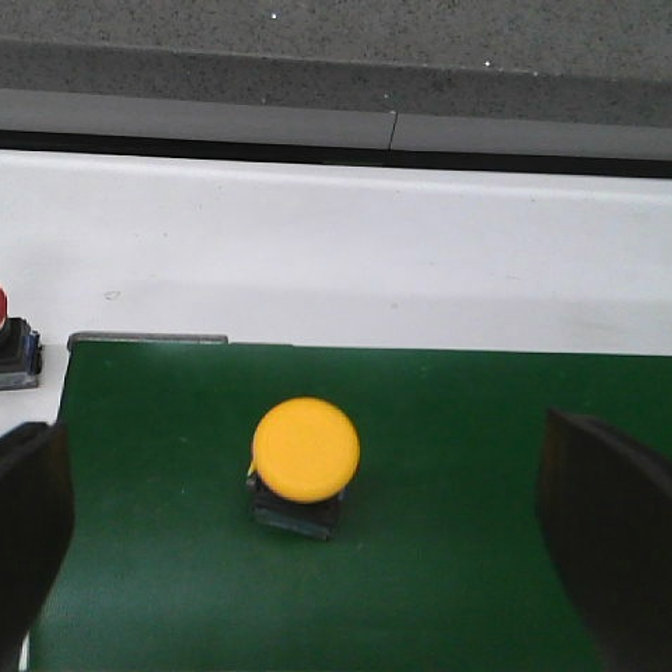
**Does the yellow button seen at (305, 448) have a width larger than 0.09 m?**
no

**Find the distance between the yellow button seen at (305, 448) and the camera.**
around 0.264 m

